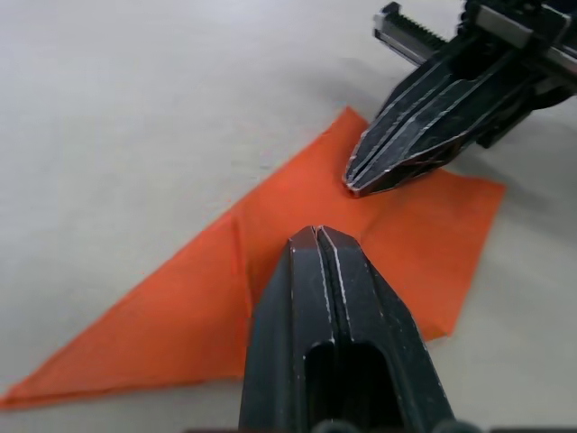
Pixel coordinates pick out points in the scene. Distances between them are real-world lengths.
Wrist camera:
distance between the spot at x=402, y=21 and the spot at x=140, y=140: 13cm
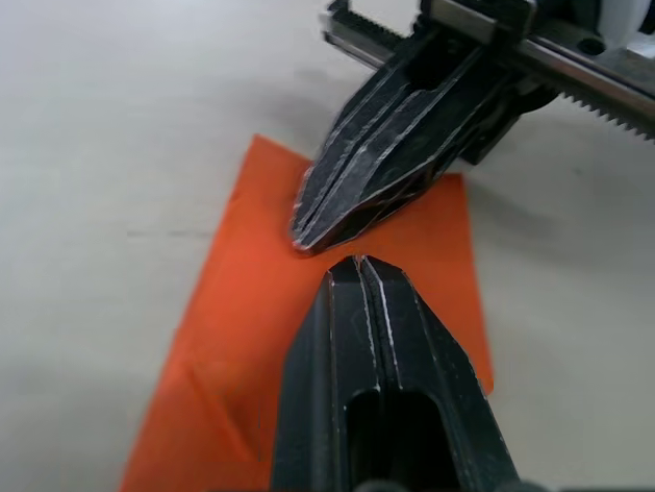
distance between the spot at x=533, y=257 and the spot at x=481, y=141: 4cm
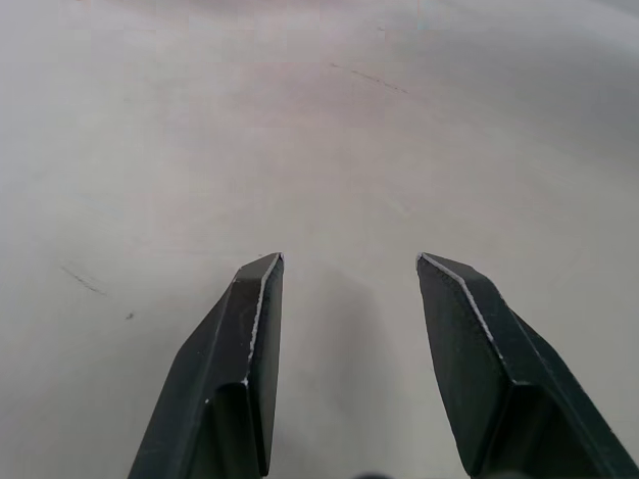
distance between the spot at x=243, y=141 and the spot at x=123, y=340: 9cm
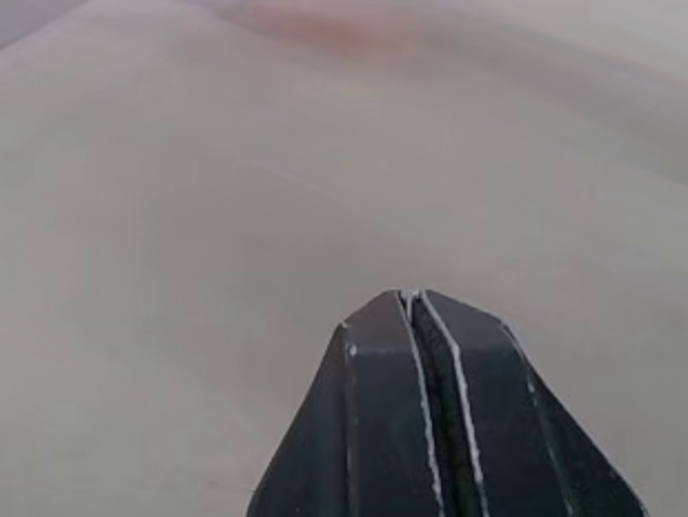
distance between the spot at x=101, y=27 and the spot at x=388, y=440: 39cm
